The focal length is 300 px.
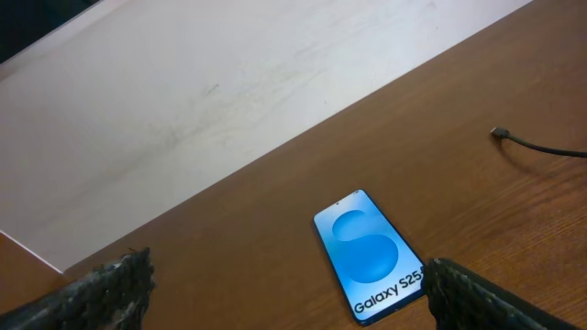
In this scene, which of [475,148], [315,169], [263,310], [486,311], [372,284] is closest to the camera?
[486,311]

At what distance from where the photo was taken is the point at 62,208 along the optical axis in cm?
62.5

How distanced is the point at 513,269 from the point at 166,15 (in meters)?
0.587

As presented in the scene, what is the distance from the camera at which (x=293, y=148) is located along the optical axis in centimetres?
59.7

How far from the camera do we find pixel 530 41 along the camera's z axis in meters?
0.470

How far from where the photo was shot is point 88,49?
51.2 cm

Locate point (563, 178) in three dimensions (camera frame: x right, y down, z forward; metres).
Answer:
(0.238, 0.011, 0.261)

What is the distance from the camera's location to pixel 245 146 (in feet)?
2.070

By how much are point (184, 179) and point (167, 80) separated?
208 millimetres

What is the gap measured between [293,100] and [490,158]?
378 mm

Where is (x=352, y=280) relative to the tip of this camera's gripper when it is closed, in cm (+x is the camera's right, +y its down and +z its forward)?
(5.6, 7.6, 18.8)

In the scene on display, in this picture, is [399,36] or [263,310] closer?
[263,310]

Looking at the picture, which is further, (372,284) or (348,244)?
(348,244)

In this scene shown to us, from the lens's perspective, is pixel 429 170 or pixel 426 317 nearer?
pixel 426 317

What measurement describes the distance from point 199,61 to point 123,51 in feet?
0.426

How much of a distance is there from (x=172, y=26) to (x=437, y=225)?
0.517 m

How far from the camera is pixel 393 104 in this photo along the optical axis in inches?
20.91

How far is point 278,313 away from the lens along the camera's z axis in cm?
29.8

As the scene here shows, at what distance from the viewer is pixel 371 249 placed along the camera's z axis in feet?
0.988

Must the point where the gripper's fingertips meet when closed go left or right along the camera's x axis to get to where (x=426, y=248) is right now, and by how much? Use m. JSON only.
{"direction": "right", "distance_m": 0.123}

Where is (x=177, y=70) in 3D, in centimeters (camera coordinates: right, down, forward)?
(-21.6, -17.6, 54.8)

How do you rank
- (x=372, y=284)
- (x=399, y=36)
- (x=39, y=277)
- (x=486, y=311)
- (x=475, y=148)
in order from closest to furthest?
(x=486, y=311), (x=372, y=284), (x=475, y=148), (x=399, y=36), (x=39, y=277)

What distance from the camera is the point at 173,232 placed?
558 mm

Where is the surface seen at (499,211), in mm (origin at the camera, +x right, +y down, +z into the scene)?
(185, 41, 267)

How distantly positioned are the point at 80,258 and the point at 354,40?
2.534 ft

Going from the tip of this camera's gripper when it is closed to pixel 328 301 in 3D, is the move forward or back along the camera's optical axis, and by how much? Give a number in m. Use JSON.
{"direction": "forward", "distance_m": 0.185}

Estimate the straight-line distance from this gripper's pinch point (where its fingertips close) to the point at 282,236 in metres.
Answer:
0.301
